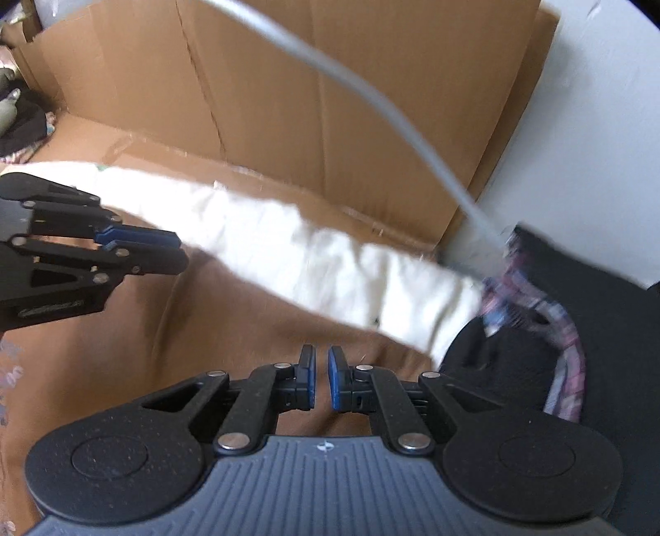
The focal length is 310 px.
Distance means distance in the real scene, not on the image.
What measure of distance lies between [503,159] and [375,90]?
0.284 ft

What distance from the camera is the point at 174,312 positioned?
19.8 cm

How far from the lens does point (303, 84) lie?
0.170 metres

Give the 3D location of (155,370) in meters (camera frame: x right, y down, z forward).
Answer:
(-0.120, 0.060, 0.181)

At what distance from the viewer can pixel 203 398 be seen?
0.230 feet

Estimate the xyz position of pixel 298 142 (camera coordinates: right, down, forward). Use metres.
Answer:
(-0.025, -0.109, 0.222)

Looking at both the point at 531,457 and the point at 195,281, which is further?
the point at 195,281

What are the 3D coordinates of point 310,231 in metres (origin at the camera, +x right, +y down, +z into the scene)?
(-0.014, -0.036, 0.215)

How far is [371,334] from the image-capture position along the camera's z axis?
0.647 ft

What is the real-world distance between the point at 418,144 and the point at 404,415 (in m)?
0.143

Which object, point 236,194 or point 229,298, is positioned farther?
point 236,194

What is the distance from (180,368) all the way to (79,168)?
0.326 metres

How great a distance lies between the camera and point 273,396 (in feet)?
0.259

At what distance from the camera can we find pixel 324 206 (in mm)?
259

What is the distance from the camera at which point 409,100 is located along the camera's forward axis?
0.138 metres

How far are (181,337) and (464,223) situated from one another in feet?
0.714

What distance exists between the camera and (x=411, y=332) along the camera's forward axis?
200mm

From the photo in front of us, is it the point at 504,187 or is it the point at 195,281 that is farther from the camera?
the point at 195,281

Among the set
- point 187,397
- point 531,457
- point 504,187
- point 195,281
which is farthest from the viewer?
point 195,281

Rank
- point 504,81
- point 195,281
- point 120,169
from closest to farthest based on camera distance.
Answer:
point 504,81, point 195,281, point 120,169

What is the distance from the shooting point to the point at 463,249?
0.757 ft

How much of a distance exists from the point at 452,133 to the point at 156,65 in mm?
277

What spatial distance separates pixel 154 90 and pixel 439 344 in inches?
14.39
